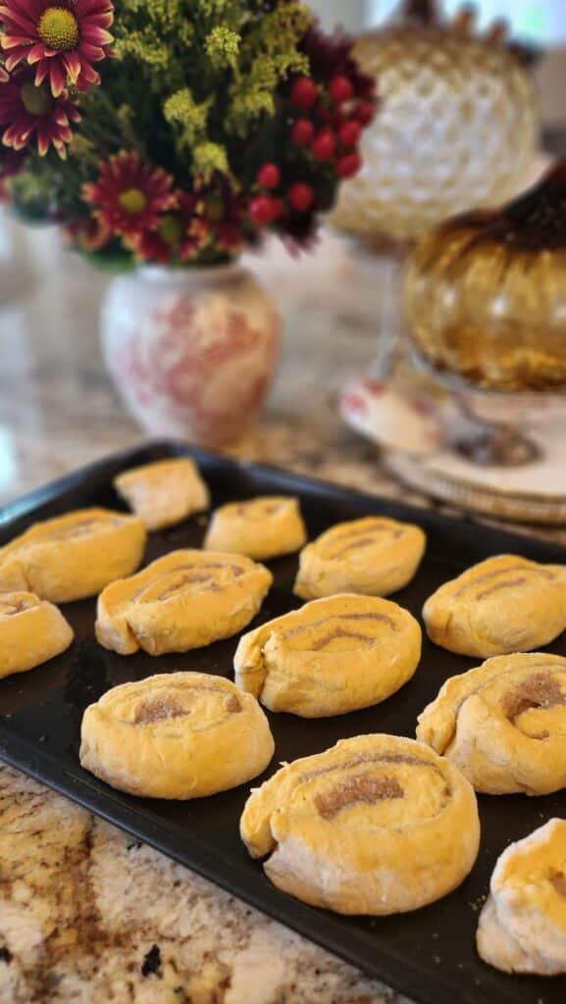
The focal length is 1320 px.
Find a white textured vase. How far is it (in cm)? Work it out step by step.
Pixel: (190, 348)
Endpoints: (137, 270), (244, 430)
Size in the image = √((244 - 137)² + (430 - 270)²) = 192 px
Real size ≈ 13.8 cm
Distance = focal length · real size / size in the image = 1320 · 13.8 / 192 = 94.9 cm
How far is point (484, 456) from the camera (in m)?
0.933
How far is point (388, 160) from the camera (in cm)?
97.4
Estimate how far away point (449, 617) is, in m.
0.717
